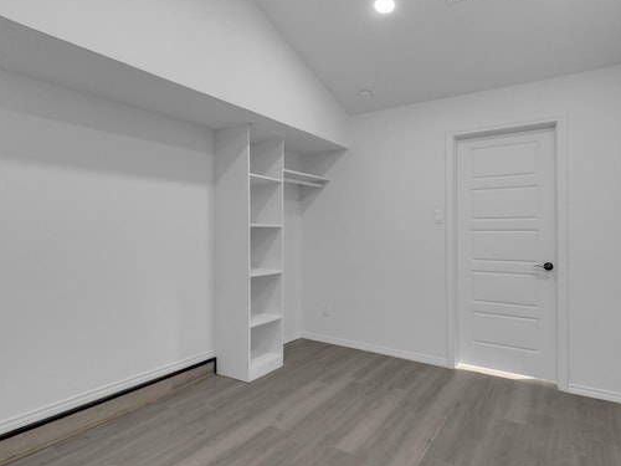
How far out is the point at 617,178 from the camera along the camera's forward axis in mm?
2698

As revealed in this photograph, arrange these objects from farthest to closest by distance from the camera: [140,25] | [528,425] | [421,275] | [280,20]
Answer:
[421,275], [280,20], [528,425], [140,25]

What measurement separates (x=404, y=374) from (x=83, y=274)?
8.53ft

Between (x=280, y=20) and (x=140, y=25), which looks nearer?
(x=140, y=25)

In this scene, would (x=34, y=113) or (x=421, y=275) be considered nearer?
(x=34, y=113)

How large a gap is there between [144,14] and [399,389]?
120 inches

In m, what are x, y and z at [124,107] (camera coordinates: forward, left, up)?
(2.68, 1.31, 0.89)

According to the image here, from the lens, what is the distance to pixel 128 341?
107 inches

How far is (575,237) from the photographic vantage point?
285 centimetres

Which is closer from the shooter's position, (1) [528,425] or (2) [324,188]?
(1) [528,425]

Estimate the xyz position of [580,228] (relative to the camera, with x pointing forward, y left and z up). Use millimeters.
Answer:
(2834, -2039, 39)

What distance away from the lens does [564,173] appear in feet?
9.48

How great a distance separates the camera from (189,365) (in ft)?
10.3

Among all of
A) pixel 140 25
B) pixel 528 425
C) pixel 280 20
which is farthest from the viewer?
pixel 280 20

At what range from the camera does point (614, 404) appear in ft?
8.84

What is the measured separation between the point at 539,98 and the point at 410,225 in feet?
4.84

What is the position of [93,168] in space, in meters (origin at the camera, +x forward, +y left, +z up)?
(2.51, 1.43, 0.43)

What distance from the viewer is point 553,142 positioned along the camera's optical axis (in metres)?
3.02

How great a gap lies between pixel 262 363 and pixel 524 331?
2238mm

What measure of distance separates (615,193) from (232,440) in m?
3.10

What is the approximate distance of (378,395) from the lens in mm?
2886

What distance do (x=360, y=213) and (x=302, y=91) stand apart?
1.36 metres

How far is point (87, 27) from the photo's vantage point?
1.82 meters
